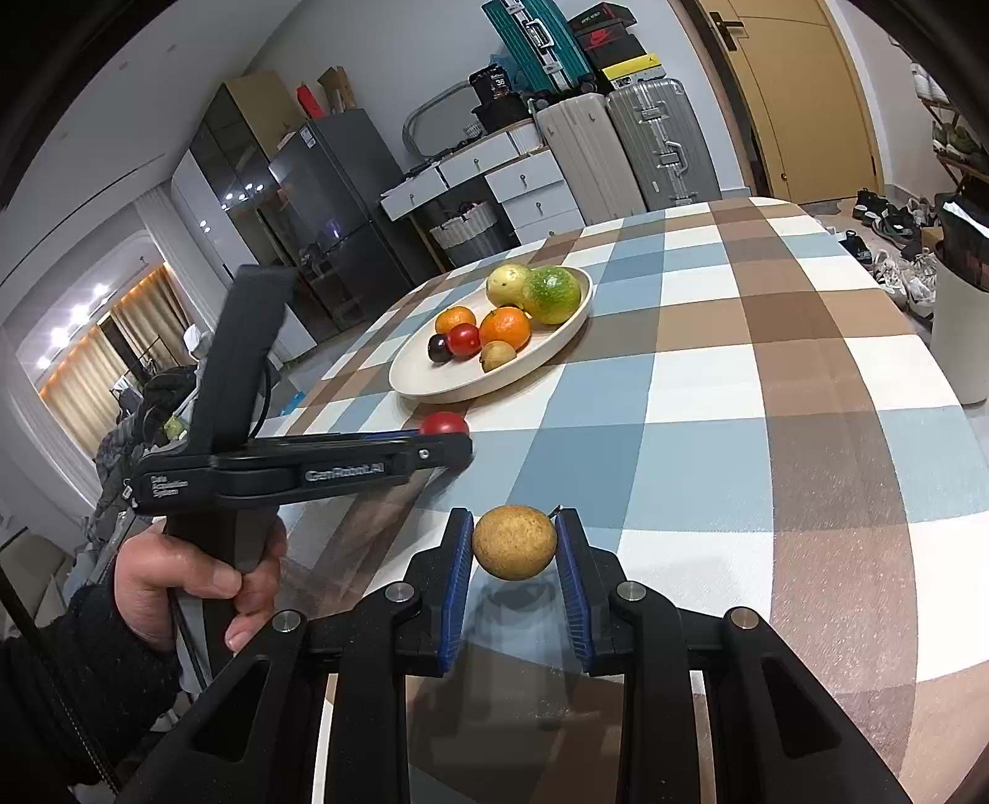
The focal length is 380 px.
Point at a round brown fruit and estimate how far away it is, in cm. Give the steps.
Pixel: (513, 543)
Opposite edges: (514, 504), (514, 581)
Size in pixels = 581 − 504 = 77 px
Actual size ≈ 2.4 cm
Distance from the camera = focal length × actual size / size in pixels = 380 × 2.4 / 77 = 11.8 cm
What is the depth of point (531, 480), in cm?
20.4
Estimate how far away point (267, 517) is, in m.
0.14
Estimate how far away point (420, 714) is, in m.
0.13
